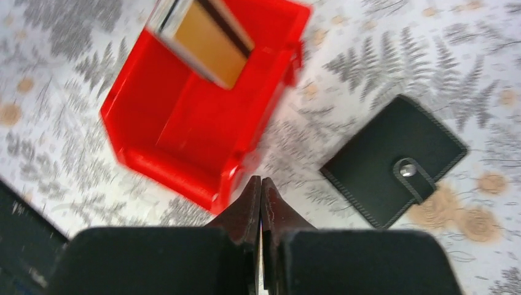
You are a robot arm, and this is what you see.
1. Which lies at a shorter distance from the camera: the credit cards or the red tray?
The credit cards is closer to the camera.
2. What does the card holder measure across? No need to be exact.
Probably around 11 cm.
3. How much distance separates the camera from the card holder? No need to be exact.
Roughly 23 cm.
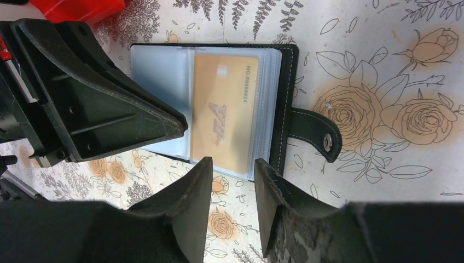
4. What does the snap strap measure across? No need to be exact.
Probably around 2 cm.
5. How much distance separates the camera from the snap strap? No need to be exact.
Roughly 16 cm.
